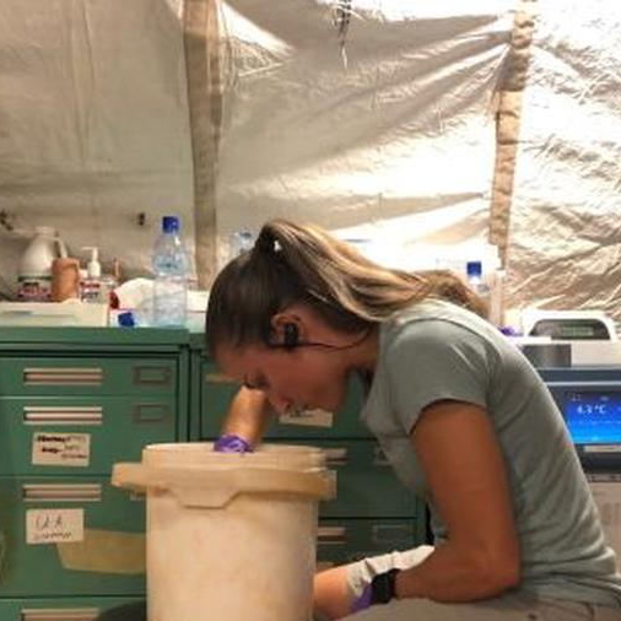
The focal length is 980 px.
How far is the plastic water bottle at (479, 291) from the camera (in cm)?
240.8
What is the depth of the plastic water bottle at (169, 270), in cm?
237.5
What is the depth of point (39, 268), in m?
2.357
